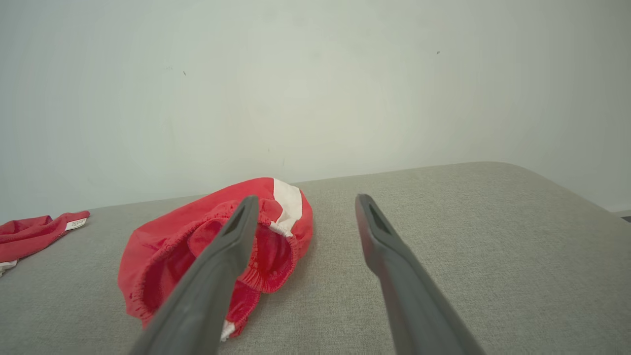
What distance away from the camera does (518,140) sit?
580mm

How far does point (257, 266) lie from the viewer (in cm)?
19.3

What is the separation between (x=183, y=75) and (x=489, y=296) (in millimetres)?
690

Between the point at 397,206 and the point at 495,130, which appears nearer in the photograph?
the point at 397,206

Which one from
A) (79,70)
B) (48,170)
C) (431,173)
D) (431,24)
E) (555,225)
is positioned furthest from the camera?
(48,170)

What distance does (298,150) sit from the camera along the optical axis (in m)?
0.619

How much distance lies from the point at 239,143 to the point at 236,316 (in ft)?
1.638

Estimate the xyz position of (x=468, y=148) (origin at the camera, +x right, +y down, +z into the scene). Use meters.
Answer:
(0.378, -0.120, 0.596)

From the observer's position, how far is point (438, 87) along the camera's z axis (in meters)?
0.543

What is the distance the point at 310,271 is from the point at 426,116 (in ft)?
1.620

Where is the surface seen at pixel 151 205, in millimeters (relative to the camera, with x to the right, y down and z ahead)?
(-335, 19, 482)

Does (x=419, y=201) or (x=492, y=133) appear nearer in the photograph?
(x=419, y=201)

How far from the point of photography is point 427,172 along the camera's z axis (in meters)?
0.448

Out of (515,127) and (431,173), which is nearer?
(431,173)

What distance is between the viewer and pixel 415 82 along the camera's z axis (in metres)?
0.541

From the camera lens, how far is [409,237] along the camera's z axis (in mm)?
280

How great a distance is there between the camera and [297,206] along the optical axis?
29.4 centimetres

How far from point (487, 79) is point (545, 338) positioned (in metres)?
0.559

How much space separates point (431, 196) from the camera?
36.1 cm

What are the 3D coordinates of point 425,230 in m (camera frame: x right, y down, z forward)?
(0.132, 0.041, 0.291)

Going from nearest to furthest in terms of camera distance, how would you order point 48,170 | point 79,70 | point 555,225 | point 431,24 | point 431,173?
point 555,225 < point 431,173 < point 431,24 < point 79,70 < point 48,170

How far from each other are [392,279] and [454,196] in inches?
13.23

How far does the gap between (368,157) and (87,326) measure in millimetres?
580
